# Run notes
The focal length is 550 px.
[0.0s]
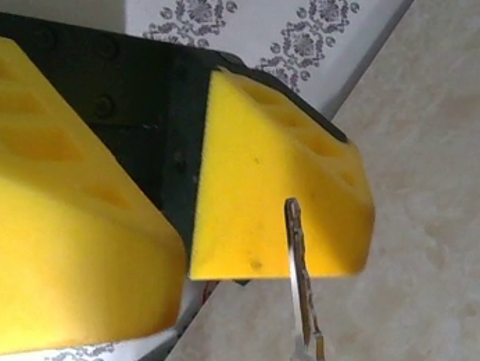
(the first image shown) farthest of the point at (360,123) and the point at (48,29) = the point at (360,123)
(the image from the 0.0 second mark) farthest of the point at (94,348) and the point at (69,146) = the point at (94,348)
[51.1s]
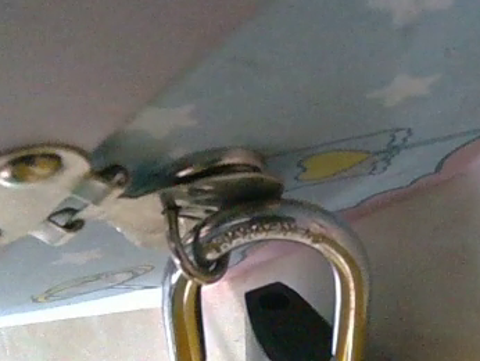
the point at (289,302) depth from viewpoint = 0.09 meters
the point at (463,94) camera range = 0.06 meters
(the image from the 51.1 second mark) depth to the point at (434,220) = 0.09 meters
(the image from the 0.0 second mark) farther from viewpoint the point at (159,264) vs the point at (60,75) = the point at (60,75)
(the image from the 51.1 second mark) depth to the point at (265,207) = 0.07 meters
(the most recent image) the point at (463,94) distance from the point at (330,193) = 0.03 meters
